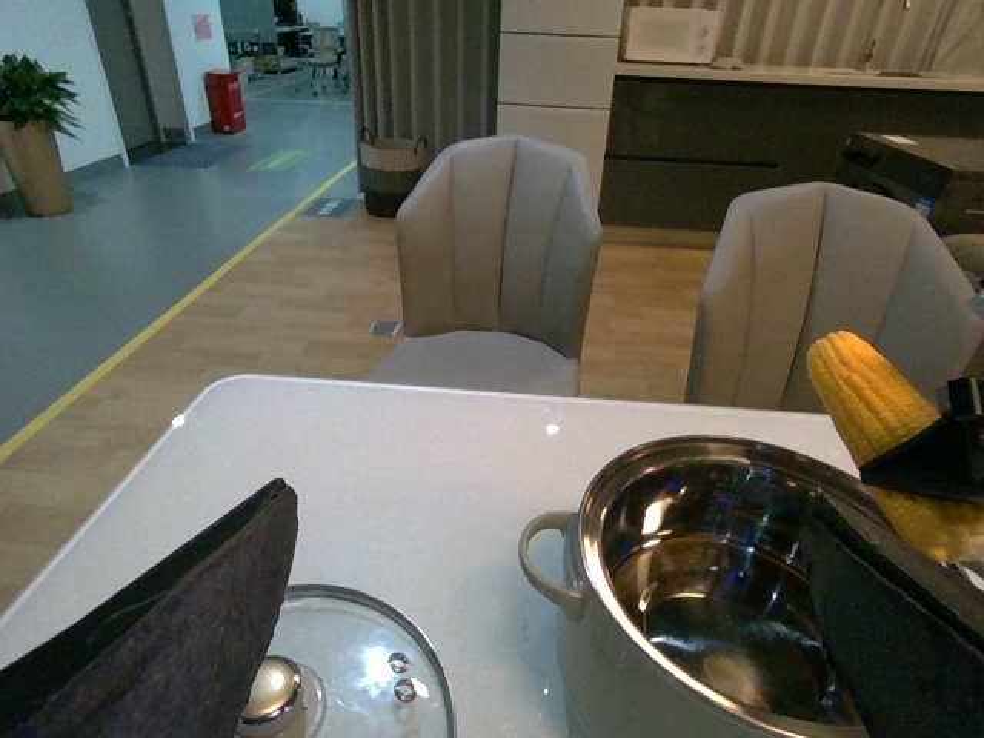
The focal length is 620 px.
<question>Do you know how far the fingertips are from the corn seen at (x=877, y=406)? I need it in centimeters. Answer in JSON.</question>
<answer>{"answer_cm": 29.3}</answer>
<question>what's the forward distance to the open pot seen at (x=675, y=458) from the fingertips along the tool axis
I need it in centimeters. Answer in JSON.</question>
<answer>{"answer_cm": 29.8}</answer>
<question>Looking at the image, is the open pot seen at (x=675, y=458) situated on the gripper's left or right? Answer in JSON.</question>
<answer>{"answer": "right"}</answer>
